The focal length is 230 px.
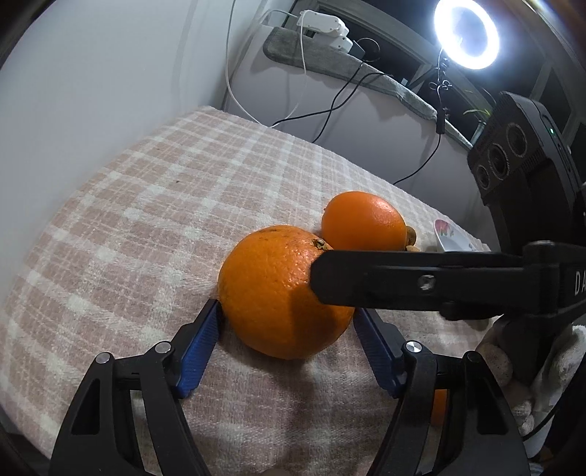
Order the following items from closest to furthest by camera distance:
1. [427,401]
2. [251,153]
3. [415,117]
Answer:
1. [427,401]
2. [251,153]
3. [415,117]

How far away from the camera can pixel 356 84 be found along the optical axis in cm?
39.1

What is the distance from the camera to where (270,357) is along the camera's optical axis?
0.367 ft

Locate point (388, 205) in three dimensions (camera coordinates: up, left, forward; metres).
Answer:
(0.031, -0.083, 0.173)

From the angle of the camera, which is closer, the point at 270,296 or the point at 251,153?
the point at 270,296

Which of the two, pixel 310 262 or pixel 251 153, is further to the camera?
pixel 251 153

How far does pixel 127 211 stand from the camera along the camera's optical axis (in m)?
0.134

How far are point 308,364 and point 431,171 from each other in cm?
61.4

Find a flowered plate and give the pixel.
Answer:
(450, 238)

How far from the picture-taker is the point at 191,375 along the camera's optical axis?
2.69 inches

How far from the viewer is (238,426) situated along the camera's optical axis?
80 mm

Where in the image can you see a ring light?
(467,35)

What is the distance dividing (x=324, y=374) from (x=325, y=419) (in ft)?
0.095

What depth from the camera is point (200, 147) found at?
0.747ft

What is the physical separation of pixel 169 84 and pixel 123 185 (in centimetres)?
15.7

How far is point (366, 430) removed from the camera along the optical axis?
0.095m

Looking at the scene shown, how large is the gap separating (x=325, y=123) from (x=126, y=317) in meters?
0.524

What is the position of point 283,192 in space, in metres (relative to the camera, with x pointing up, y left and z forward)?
(0.052, 0.006, 0.225)

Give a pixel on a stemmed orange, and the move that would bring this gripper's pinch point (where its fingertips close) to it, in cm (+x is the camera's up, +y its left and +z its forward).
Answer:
(278, 293), offset (1.6, 0.4, -4.5)

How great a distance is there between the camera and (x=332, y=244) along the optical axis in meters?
0.180
